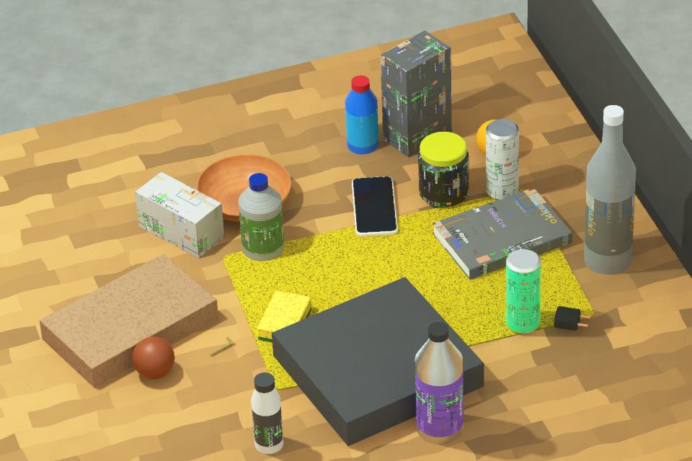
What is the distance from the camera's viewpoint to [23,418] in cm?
408.2

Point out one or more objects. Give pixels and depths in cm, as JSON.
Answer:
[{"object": "can", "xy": [523, 291], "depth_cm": 411.7}]

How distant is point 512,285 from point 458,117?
1.805 ft

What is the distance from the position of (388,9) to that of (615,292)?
2156mm

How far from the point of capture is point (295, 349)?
409.8cm

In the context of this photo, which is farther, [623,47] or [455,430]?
[623,47]

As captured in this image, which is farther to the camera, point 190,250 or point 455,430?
point 190,250

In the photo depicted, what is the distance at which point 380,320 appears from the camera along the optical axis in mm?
4140

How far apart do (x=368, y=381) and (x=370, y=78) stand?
802 mm

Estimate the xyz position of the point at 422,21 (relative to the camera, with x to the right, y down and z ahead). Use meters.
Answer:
(0.177, -0.484, 6.251)

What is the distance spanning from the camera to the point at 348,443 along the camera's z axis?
400.6 cm

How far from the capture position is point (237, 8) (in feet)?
20.717

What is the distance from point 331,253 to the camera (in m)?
4.335

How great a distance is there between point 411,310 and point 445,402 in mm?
242

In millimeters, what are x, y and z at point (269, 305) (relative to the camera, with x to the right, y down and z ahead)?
(-119, 116, 4211)

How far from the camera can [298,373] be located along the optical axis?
408.7 centimetres

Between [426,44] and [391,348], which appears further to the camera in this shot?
[426,44]

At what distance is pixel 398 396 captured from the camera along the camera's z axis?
4.015 metres
